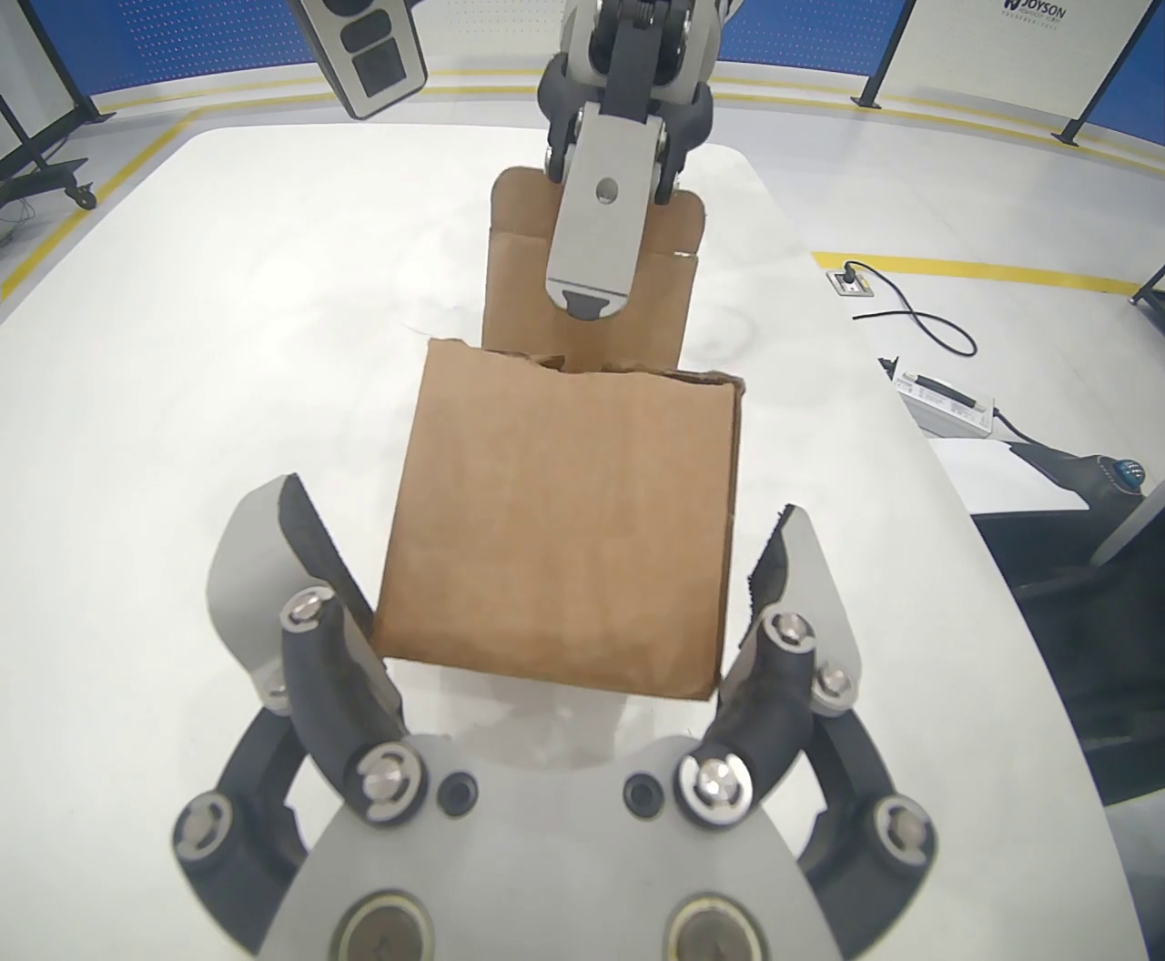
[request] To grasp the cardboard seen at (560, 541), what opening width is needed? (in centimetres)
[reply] 8.1 cm
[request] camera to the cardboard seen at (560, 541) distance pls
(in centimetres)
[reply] 10.2 cm
